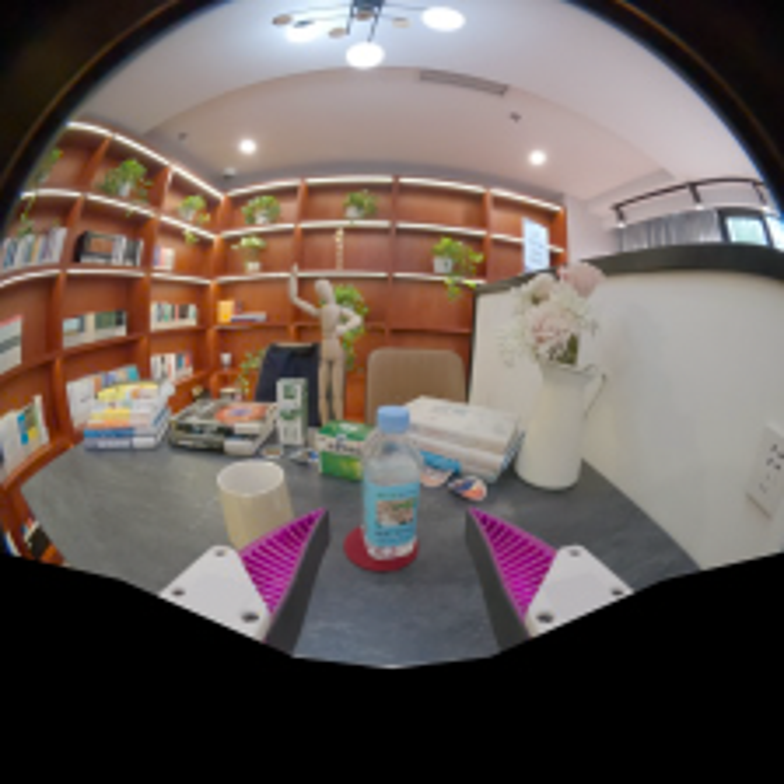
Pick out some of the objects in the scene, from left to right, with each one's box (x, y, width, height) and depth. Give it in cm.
- green potted plant: [178, 196, 32, 49], 165.2 cm
- white mug: [217, 462, 77, 88], 26.8 cm
- green potted plant: [231, 234, 35, 39], 212.0 cm
- green potted plant: [238, 346, 28, 53], 235.9 cm
- green potted plant: [242, 196, 38, 28], 203.3 cm
- white green box: [276, 378, 32, 66], 56.9 cm
- wooden mannequin figure: [290, 266, 74, 158], 53.4 cm
- green box: [315, 420, 59, 60], 47.0 cm
- green potted plant: [332, 284, 36, 87], 222.1 cm
- red round coaster: [343, 528, 73, 42], 31.4 cm
- green potted plant: [343, 189, 35, 31], 212.6 cm
- plastic water bottle: [364, 406, 60, 154], 27.0 cm
- beige chair: [364, 346, 102, 78], 117.2 cm
- book: [406, 396, 112, 59], 53.2 cm
- green potted plant: [434, 238, 49, 63], 219.8 cm
- pink flower bouquet: [500, 262, 102, 102], 37.7 cm
- white pitcher vase: [514, 360, 84, 130], 43.4 cm

